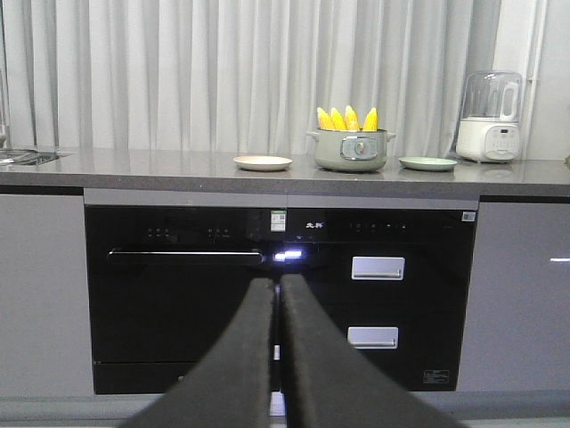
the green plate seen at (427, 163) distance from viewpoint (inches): 58.9
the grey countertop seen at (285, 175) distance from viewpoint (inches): 51.0
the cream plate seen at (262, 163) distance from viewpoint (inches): 54.8
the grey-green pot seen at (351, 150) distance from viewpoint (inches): 54.2
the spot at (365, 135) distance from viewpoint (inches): 54.2
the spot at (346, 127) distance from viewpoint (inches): 60.8
